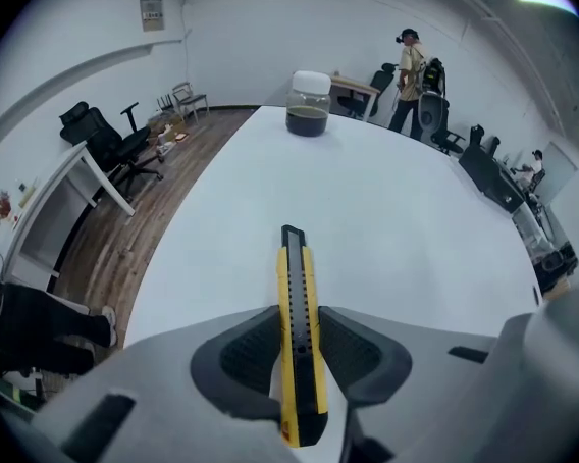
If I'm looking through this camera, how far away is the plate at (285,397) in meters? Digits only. No plate in this image.
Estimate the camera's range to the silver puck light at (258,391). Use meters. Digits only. No silver puck light in this image.
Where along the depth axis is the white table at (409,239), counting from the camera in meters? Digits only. 0.147
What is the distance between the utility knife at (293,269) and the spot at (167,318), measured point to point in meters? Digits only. 0.107
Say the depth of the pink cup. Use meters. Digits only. Not visible.
